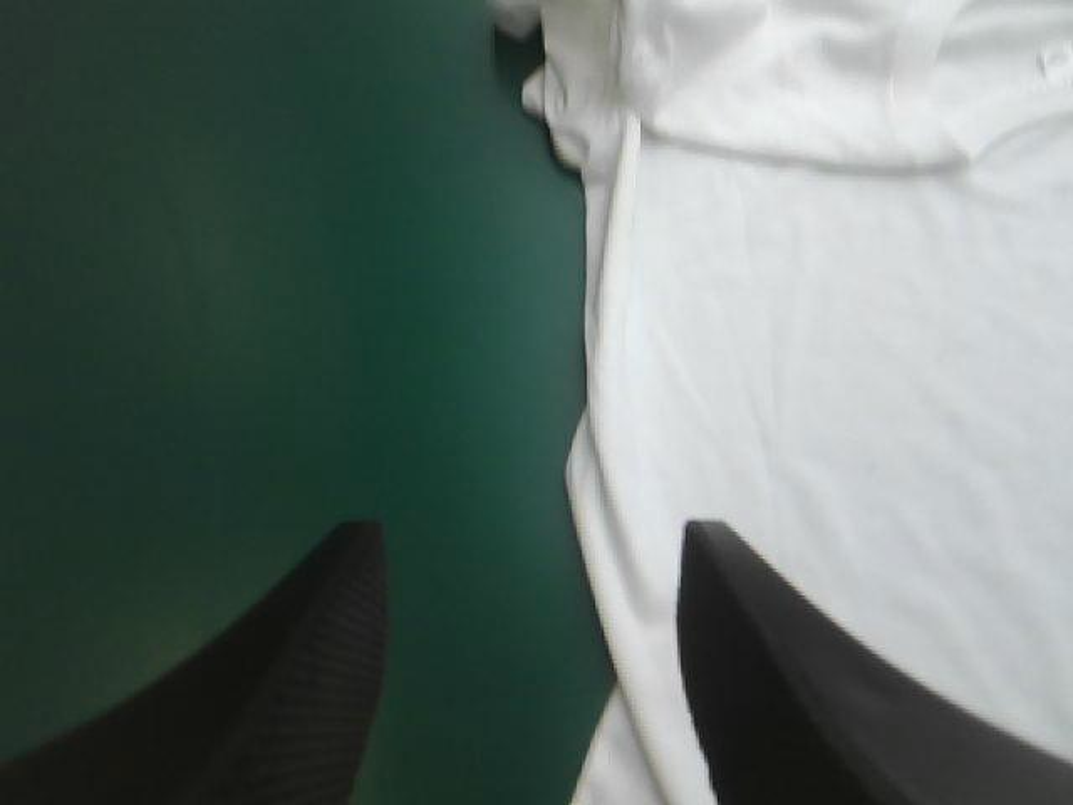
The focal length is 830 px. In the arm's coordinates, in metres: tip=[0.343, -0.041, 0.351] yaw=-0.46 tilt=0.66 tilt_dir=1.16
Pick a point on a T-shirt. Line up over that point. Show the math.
T-shirt: at (829, 183)
Going straight down, the gripper lands at: (561, 600)
Error right in the image: about 0.144 m
Error up in the image: about 0.201 m
Image right, in the arm's axes = (cos(yaw), sin(yaw)) = (cos(-0.46), sin(-0.46)) = (0.896, -0.444)
Image up, in the arm's axes = (-sin(yaw), cos(yaw)) = (0.444, 0.896)
Move = error right * image right + error up * image up = 0.144 * (0.896, -0.444) + 0.201 * (0.444, 0.896) = (0.218, 0.116) m
Target = tip + move = (0.343, -0.041) + (0.218, 0.116) = (0.561, 0.075) m
Distance to move = sqrt(0.218^2 + 0.116^2) = 0.247 m
Already lined up (within 0.02 m)? 0.247 >= 0.02, so no
